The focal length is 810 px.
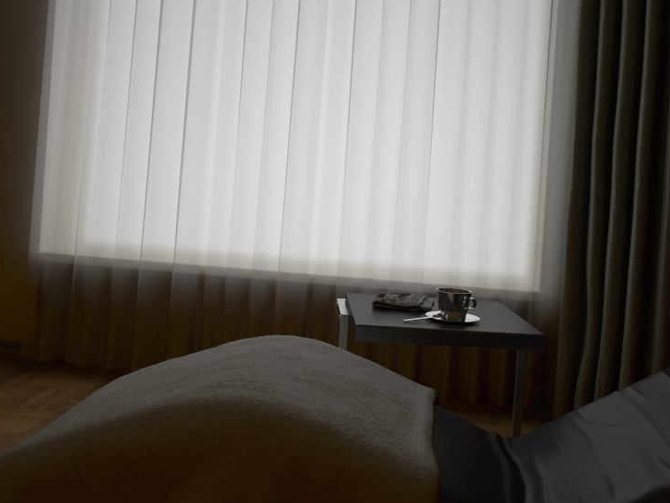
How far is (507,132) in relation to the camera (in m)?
3.13

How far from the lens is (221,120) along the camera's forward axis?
3.23 m

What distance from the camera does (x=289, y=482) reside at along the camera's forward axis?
1409 mm

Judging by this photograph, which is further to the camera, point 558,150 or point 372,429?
point 558,150

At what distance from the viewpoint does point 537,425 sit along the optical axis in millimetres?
3132

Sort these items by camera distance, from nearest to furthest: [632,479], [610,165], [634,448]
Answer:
[632,479] → [634,448] → [610,165]

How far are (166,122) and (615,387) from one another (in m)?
1.97

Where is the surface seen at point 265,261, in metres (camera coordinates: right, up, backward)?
(-0.28, -0.04, -3.27)

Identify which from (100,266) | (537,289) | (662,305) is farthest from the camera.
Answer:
(100,266)

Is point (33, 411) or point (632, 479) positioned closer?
point (632, 479)

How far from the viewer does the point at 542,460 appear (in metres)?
1.74

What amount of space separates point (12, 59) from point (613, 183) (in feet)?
8.15

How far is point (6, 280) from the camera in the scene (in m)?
3.50

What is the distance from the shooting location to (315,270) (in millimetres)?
3279

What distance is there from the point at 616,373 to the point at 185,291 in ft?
5.42

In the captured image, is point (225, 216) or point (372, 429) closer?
point (372, 429)

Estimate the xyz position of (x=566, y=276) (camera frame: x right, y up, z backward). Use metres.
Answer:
(0.86, -0.09, -3.05)

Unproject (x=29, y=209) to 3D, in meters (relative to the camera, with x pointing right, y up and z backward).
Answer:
(-1.29, 0.18, -3.46)

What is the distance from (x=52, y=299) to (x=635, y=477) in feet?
8.36

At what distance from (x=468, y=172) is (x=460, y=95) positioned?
30 centimetres

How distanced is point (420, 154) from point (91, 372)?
1.63 meters

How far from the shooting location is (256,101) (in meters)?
3.22

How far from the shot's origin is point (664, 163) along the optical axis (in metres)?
2.76
